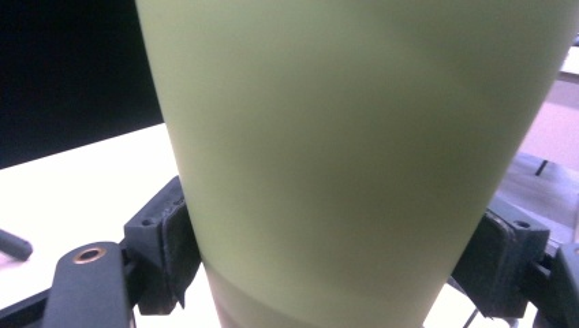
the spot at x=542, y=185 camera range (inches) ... 66
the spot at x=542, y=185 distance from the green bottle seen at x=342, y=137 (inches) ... 85
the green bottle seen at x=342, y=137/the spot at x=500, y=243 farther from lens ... spot at x=500, y=243
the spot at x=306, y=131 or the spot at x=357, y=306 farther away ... spot at x=357, y=306
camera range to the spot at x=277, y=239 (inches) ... 2
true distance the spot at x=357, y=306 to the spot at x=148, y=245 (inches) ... 2
